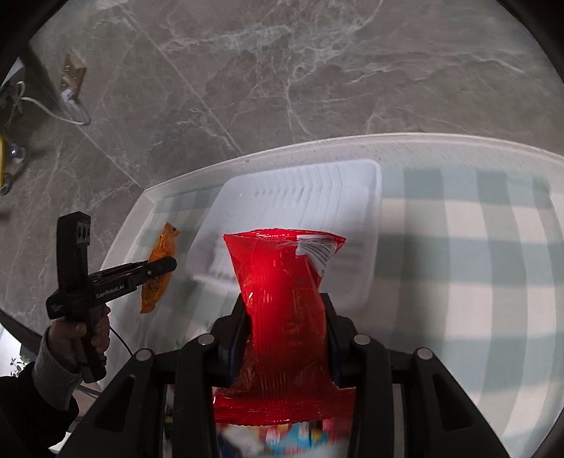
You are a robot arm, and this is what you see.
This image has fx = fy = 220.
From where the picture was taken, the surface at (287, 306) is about nine centimetres away.
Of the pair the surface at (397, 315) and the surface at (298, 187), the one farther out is the surface at (298, 187).
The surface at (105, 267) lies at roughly forty-nine centimetres from the camera.
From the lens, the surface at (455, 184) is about twenty centimetres away.
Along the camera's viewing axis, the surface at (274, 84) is twenty-one centimetres out.
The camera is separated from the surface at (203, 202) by forty-three centimetres.
